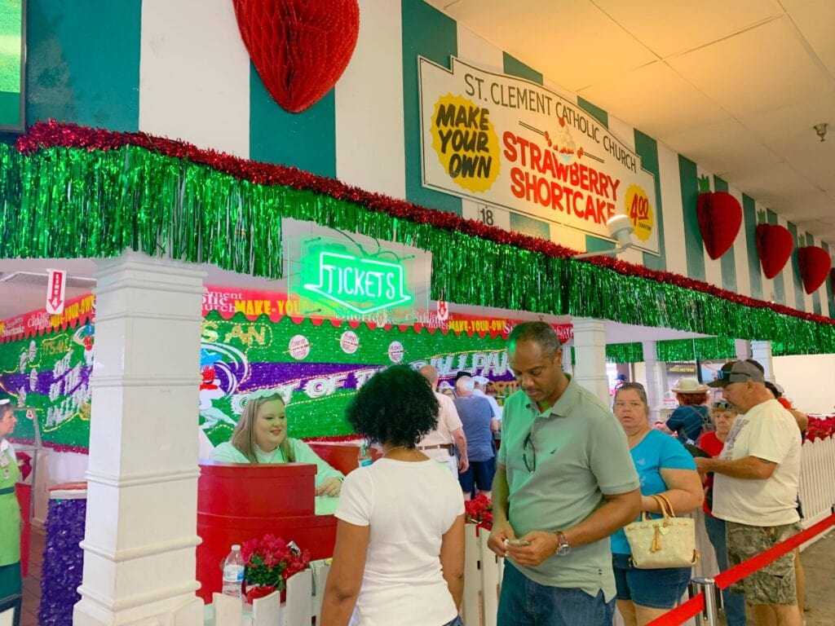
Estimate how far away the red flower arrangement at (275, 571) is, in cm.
206.4
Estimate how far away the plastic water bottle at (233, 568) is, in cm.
211.1
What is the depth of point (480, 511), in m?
2.723
